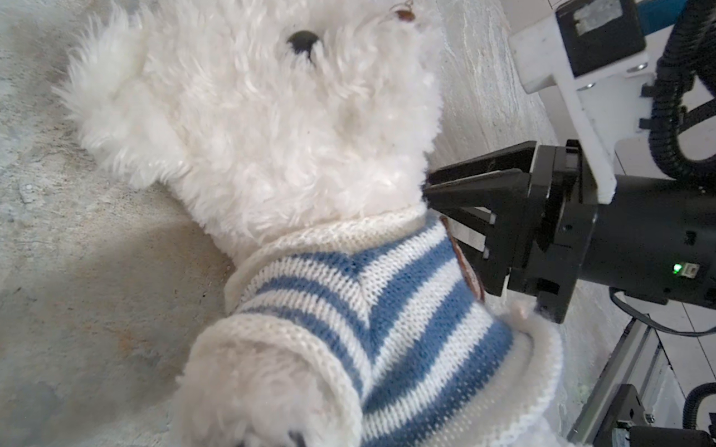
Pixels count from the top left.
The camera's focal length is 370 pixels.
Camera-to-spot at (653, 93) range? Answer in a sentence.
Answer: It's about 200mm away.
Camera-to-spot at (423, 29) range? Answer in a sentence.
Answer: It's about 136mm away.
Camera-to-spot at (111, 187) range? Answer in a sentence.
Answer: It's about 145mm away.
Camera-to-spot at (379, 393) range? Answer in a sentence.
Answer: It's about 121mm away.
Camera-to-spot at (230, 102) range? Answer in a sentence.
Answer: It's about 120mm away.
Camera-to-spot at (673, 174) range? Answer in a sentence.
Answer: It's about 226mm away.
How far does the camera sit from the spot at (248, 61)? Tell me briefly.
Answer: 121mm.
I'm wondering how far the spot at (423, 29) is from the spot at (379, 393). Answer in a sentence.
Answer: I get 113mm.
